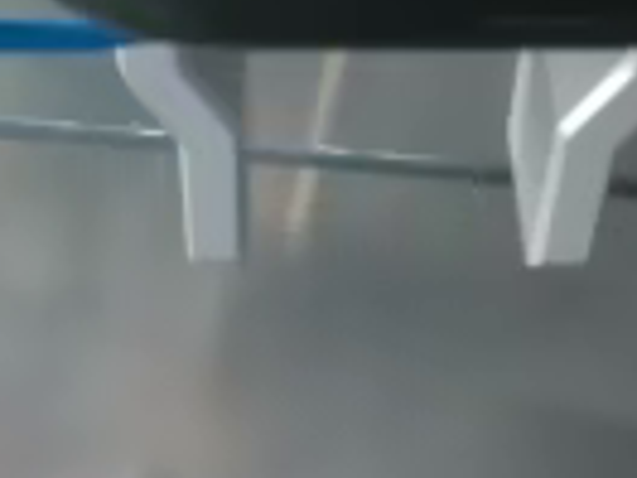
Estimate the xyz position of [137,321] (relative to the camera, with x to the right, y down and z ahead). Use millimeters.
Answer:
(-23, 10, 184)

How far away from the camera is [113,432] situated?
172 mm

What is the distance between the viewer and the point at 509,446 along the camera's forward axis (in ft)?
0.59

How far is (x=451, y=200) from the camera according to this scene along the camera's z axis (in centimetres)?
20.8

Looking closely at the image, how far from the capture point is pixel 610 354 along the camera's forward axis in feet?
0.64

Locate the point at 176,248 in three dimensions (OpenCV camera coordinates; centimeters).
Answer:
(-1.9, 0.1, 19.3)

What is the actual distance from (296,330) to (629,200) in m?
0.06

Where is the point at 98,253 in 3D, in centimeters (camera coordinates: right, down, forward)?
(-2.9, 0.2, 19.0)

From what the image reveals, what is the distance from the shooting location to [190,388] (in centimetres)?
17.8

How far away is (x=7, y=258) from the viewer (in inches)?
7.35

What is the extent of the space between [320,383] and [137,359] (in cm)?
2.3

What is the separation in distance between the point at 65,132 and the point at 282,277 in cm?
3.8

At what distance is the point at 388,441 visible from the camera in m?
0.18

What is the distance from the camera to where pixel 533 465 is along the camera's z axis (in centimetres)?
18.0

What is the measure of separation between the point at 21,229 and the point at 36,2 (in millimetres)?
46

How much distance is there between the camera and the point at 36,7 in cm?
21.9
